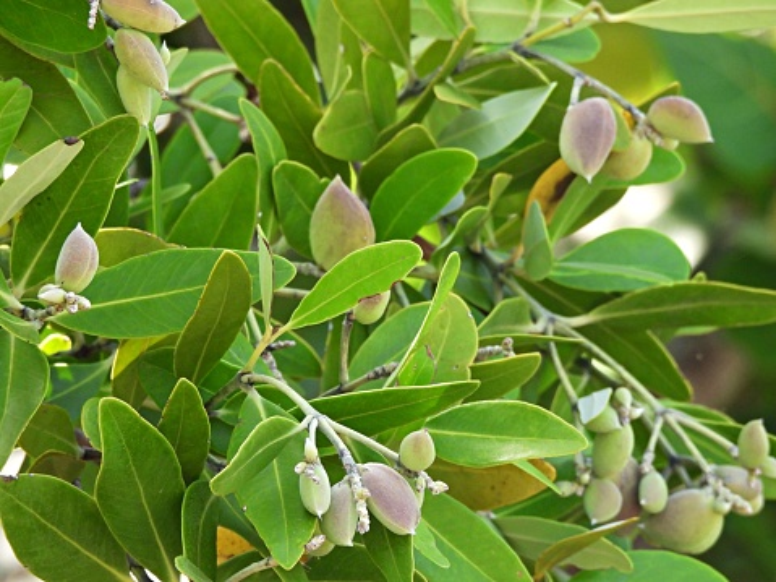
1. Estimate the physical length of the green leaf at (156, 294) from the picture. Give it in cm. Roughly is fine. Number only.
6
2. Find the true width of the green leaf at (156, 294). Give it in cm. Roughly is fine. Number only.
2
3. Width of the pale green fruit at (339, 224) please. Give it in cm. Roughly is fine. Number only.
2
